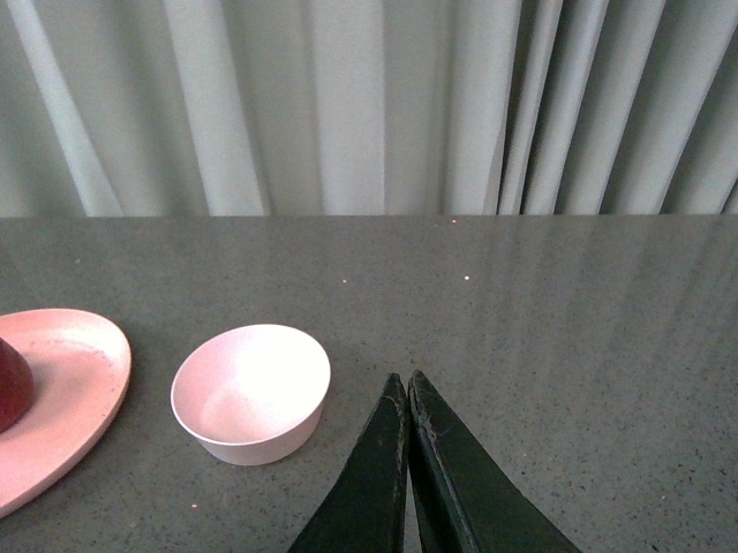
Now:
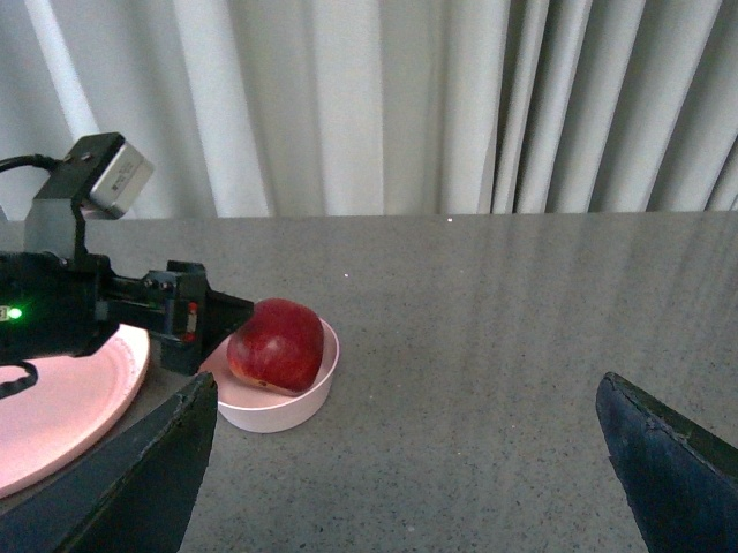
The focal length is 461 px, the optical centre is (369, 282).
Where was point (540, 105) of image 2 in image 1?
[552, 101]
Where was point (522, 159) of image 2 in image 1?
[532, 158]
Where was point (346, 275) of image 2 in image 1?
[344, 281]
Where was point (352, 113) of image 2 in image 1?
[352, 108]
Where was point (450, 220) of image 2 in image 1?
[454, 221]
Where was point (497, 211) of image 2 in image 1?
[504, 212]
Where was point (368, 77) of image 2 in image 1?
[369, 70]
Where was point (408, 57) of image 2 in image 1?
[413, 48]
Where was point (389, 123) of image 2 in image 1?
[391, 119]
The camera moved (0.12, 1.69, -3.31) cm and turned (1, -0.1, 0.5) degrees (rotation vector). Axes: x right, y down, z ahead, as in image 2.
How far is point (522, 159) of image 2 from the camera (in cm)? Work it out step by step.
Match in image 1: (532, 158)
Lens distortion: small
Without the rotation = (532, 158) rotated by (-1, 0.1, -0.5) degrees = (531, 165)
Disparity in x = 531 − 522 = 9 px, too small to triangulate
Estimated depth ≈ 67.0 cm
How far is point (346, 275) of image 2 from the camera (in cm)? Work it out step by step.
Match in image 1: (344, 281)
Lens distortion: small
Without the rotation = (344, 281) rotated by (-1, 0.1, -0.5) degrees = (345, 289)
Disparity in y = 289 − 275 = 14 px
Pixels from centre = 289 − 282 = 7 px
Depth = (focal length × move down − pixels from centre × move ahead) ÷ disparity = (461 × 1.69 − 7 × (-3.31)) ÷ 14 = (779.09 − (-23.17)) ÷ 14 = 802.26 ÷ 14 = 57.3 cm
